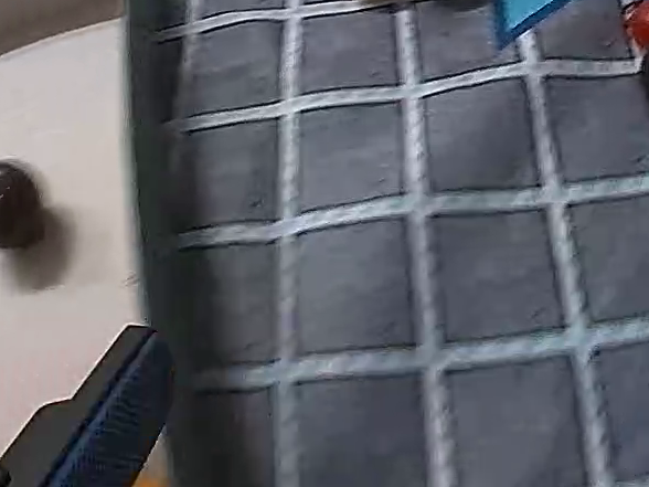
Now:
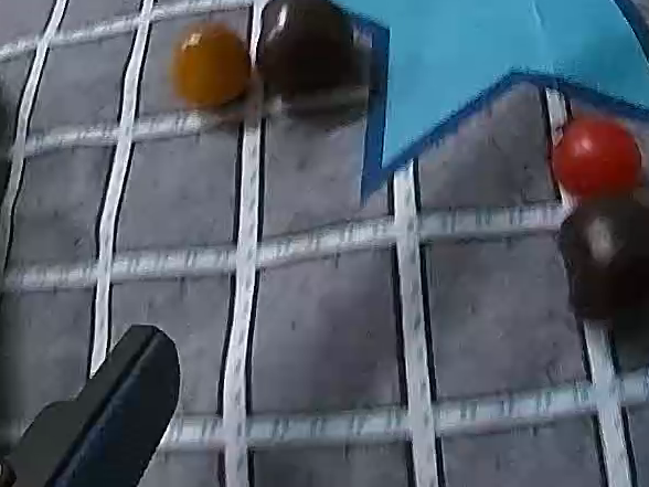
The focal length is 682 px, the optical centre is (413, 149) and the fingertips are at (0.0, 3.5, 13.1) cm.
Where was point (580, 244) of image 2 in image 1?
out of view
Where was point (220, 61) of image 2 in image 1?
out of view
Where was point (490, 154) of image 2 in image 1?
[584, 24]
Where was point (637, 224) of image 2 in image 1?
out of view
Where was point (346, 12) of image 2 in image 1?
out of view
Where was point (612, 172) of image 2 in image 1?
out of view
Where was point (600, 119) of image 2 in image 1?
out of view
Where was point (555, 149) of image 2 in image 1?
[630, 21]
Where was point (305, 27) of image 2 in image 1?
out of view
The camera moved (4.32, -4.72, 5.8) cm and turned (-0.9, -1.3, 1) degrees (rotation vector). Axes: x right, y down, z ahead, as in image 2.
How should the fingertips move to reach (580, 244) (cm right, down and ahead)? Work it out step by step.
Same point in image 1: out of view, so can't triangulate
Estimated depth ≈ 13.2 cm
Right of the camera = (x − centre x) × depth ÷ focal length = (580 − 413) × 13.2 ÷ 682 = 3.2 cm
Down from the camera = (y − centre y) × depth ÷ focal length = (244 − 149) × 13.2 ÷ 682 = 1.8 cm
From the fingertips = (right, down, depth) − fingertips = (3.2, 1.8, 13.2) − (0.0, 3.5, 13.1) = (3.2, -1.7, 0.1) cm
Between the fingers? maybe
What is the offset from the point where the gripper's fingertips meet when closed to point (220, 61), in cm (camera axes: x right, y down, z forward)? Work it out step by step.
Same point in image 1: out of view, so can't triangulate
Estimated depth ≈ 17.1 cm
Right of the camera ≈ -5.0 cm
Down from the camera ≈ -2.3 cm
From the fingertips = (right, down, depth) − fingertips = (-5.0, -2.3, 17.1) − (0.0, 3.5, 13.1) = (-5.0, -5.8, 4.0) cm
Between the fingers? no
